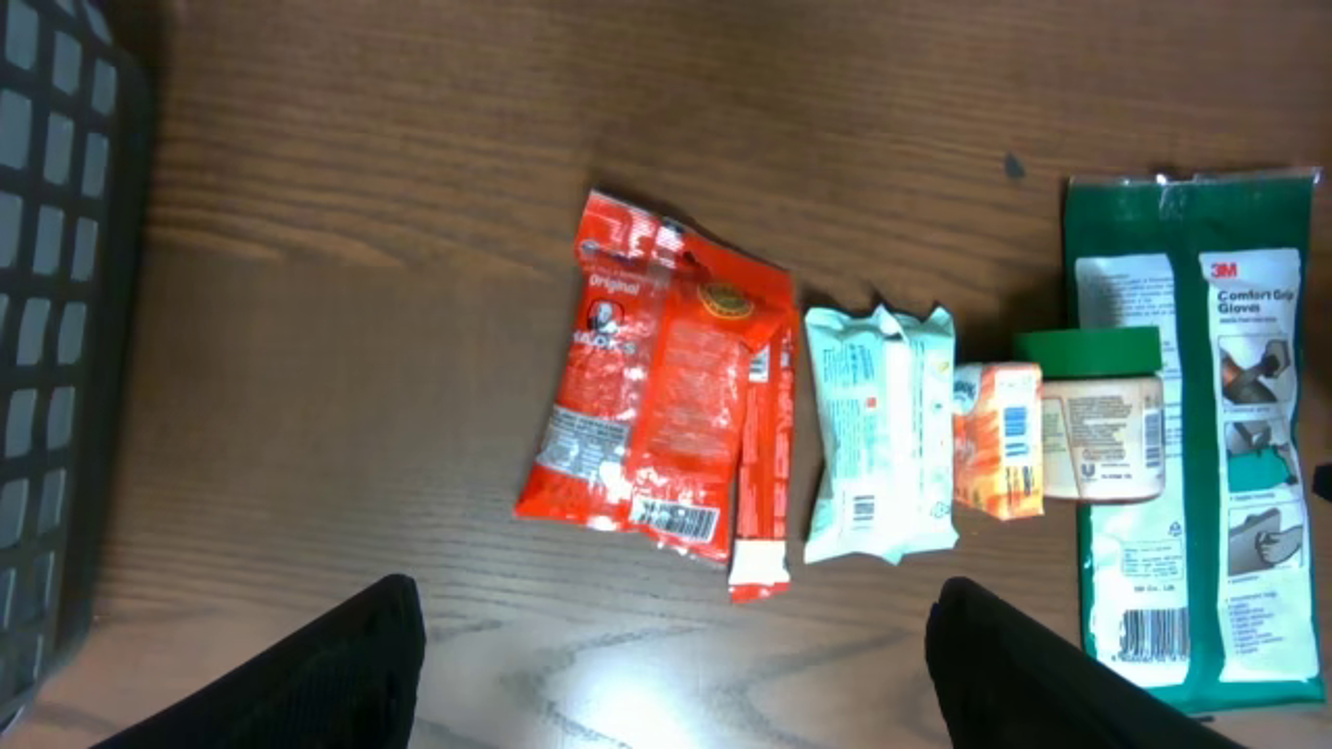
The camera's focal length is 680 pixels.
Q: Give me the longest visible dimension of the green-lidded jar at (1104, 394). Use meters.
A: 0.082 meters
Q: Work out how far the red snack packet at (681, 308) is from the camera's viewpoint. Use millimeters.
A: 322 millimeters
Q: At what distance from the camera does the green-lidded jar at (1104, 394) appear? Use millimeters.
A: 317 millimeters
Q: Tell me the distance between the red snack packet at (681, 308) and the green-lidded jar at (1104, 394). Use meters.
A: 0.204 meters
